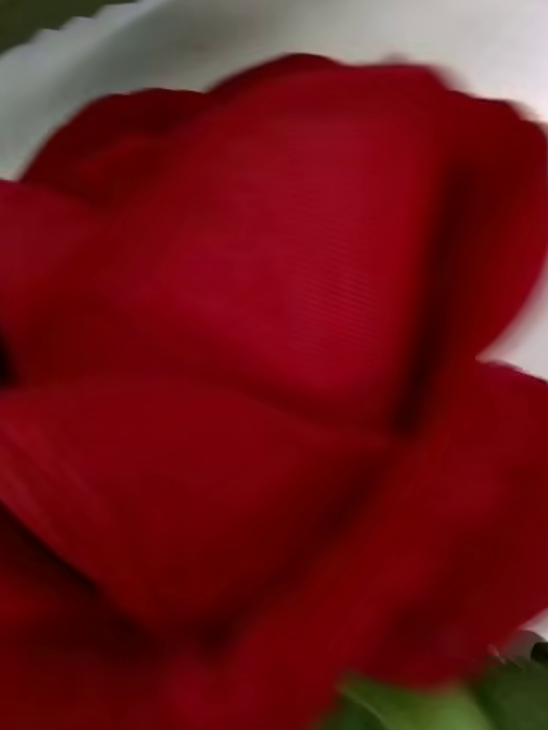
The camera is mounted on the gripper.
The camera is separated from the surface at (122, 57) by 98 mm.
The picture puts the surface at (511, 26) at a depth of 92 mm.
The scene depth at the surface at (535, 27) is 92 mm.
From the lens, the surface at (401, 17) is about 93 mm away.
